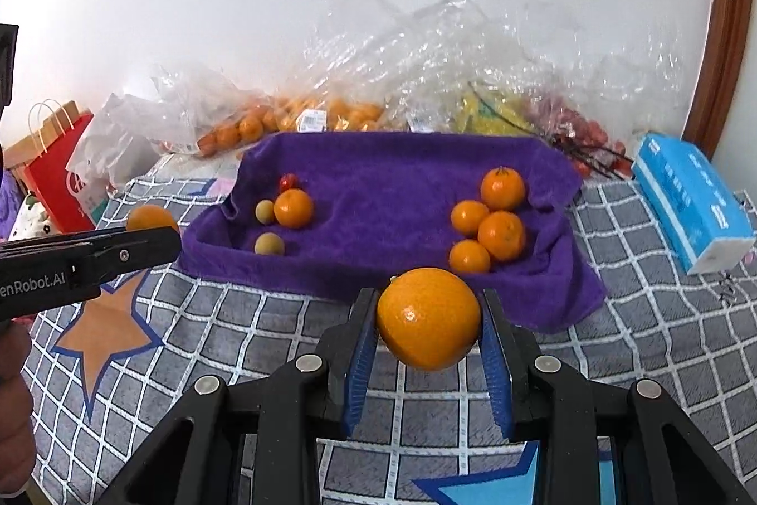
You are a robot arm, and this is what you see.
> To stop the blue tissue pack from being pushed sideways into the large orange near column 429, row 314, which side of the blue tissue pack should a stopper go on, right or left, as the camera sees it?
Left
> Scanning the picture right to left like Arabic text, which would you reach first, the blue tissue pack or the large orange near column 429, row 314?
The blue tissue pack
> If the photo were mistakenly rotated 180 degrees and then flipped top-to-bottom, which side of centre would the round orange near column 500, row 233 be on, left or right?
Left
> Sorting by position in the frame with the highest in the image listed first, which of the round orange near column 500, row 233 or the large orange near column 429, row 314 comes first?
The round orange
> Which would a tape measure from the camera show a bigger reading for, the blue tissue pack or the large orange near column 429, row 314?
The blue tissue pack
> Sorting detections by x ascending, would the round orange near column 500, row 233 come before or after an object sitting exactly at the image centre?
After
